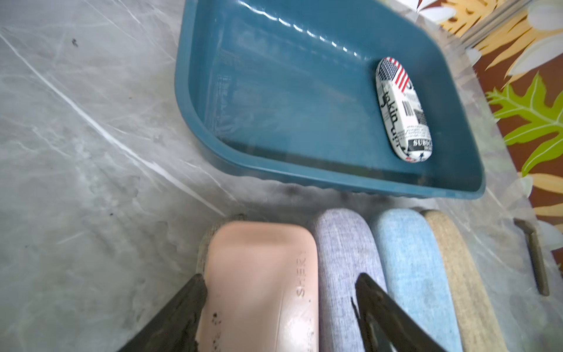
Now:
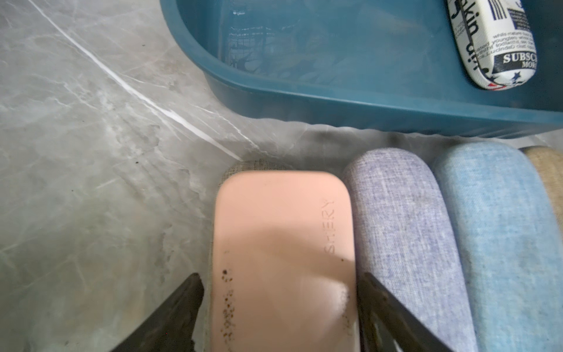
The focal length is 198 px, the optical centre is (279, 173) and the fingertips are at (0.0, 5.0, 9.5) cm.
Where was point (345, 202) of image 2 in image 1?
[314, 252]
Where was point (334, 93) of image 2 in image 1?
[307, 171]
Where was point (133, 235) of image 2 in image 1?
[98, 296]
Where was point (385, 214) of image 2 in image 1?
[339, 264]
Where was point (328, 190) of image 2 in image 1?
[301, 241]
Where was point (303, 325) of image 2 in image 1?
out of view
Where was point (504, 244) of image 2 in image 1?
[415, 286]
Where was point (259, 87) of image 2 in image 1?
[251, 165]
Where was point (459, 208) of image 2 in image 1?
[386, 258]
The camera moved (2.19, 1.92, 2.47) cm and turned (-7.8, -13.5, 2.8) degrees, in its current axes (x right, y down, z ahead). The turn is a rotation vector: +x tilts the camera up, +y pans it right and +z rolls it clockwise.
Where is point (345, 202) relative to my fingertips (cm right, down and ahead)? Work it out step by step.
Match in image 1: (314, 252)
Lens distortion: small, but non-square pixels can throw off triangulation
Estimated depth ≈ 9.0 cm
Right of the camera = (x - centre x) * depth / focal length = (345 - 279) * 9.0 / 198 = 3.0 cm
Down from the camera = (y - centre y) * depth / focal length = (202 - 173) * 9.0 / 198 = 1.3 cm
From the fingertips = (right, down, depth) - fingertips = (3.0, 1.3, 9.0) - (0.0, 5.0, 9.5) = (3.0, -3.7, -0.5) cm
If I closed now, would that point be between the fingertips? no
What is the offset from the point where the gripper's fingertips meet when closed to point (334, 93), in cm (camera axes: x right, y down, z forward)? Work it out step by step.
Match in image 1: (307, 171)
Lens distortion: small, but non-square pixels can throw off triangulation
Estimated depth ≈ 10.4 cm
Right of the camera ≈ 2.9 cm
Down from the camera ≈ -4.0 cm
From the fingertips = (right, down, depth) - fingertips = (2.9, -4.0, 10.4) - (0.0, 5.0, 9.5) = (2.9, -9.0, 0.9) cm
If I closed now, would that point be between the fingertips? no
